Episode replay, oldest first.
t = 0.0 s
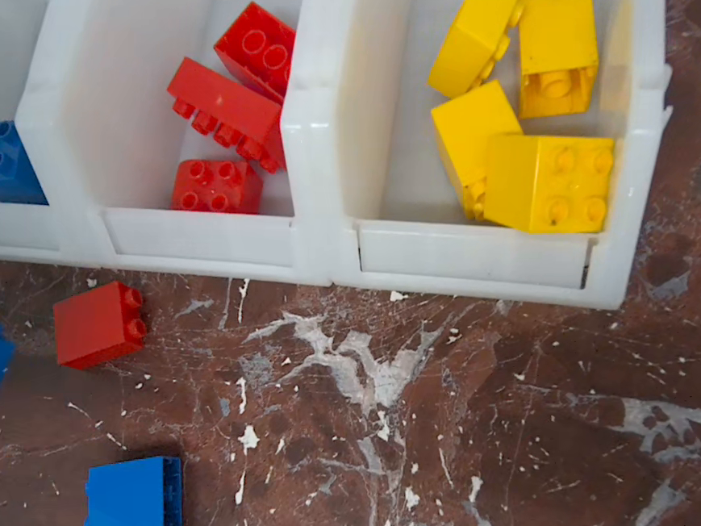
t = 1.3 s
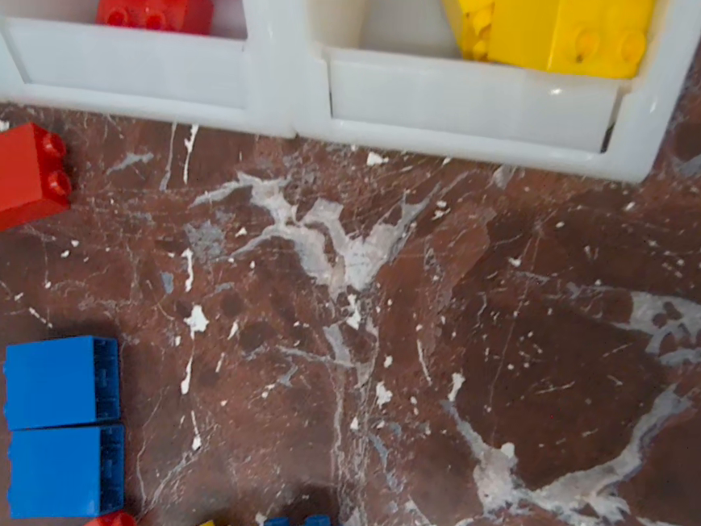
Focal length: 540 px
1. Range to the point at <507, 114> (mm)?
176
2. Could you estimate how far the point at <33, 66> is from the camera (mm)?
222
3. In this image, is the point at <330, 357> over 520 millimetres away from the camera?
No.
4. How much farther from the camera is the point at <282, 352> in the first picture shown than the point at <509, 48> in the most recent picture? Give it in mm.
89
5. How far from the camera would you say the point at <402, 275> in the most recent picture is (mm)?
214
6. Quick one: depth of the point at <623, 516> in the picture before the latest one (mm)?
202
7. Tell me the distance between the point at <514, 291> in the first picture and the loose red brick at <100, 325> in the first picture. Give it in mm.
204
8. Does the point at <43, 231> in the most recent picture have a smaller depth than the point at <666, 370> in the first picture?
No.
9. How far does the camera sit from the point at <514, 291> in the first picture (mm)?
214
